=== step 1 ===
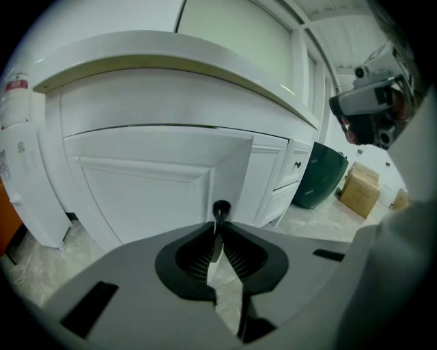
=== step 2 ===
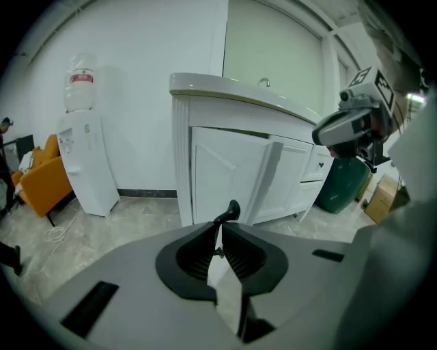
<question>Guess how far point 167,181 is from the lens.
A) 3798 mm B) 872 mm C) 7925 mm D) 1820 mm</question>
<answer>B</answer>
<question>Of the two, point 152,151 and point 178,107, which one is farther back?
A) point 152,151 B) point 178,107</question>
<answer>A</answer>
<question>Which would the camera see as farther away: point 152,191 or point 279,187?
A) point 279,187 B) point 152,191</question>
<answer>B</answer>
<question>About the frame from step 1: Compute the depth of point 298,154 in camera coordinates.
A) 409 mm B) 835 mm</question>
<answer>A</answer>
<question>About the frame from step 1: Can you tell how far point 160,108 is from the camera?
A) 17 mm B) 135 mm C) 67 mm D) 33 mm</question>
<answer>B</answer>
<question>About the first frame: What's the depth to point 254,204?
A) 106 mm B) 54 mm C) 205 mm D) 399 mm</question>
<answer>D</answer>
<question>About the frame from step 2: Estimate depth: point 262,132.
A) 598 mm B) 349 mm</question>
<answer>B</answer>
